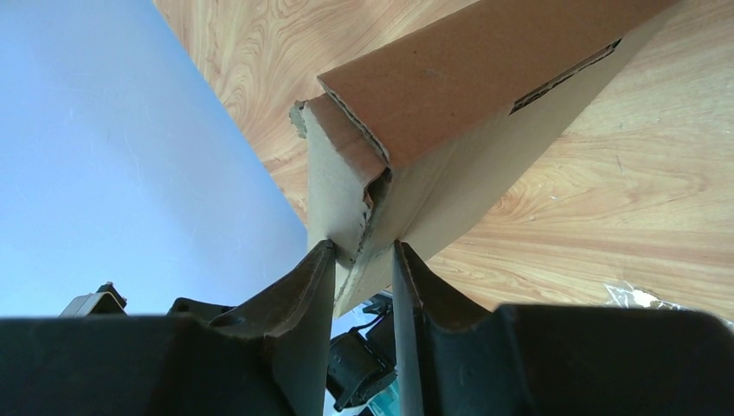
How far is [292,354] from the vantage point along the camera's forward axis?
0.07 meters

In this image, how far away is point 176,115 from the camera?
697 mm

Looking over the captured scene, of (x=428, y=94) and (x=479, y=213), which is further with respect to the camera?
(x=479, y=213)

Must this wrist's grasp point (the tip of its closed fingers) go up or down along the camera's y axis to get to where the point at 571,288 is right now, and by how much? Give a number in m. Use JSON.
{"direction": "down", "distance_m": 0.039}

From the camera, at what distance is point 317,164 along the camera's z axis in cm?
11.1

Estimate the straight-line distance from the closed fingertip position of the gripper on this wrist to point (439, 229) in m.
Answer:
0.05

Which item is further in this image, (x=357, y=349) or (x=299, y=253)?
(x=299, y=253)

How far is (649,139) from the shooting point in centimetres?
16.1

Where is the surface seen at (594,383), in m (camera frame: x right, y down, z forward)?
(0.019, 0.015, 0.030)

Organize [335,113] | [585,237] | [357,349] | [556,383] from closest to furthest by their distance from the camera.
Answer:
[556,383], [335,113], [585,237], [357,349]

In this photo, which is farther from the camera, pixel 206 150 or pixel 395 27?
pixel 206 150

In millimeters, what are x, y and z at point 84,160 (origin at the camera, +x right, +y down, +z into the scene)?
(-485, -78, 640)

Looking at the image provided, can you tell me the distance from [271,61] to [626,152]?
14.07 inches

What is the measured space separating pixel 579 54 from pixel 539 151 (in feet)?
0.28

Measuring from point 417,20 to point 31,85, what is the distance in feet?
2.31

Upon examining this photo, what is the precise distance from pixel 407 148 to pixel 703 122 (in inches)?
5.28

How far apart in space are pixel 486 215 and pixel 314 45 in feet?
0.67

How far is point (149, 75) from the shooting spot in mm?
678

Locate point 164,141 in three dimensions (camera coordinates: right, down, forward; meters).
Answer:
(-0.372, -0.120, 0.689)

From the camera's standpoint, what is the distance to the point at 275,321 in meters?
0.07

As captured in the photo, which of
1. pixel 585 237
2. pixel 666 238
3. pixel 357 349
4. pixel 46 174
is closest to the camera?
pixel 666 238

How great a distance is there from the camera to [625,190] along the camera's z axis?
0.602ft

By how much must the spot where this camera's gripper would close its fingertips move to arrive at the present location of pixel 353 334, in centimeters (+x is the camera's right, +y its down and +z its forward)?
(-0.8, 16.6, 38.3)

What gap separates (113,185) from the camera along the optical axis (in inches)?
25.90

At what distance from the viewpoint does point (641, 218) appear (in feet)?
0.61

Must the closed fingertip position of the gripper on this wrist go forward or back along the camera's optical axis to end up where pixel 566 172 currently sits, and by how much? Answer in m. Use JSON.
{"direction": "forward", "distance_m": 0.054}

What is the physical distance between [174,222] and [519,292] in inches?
24.62
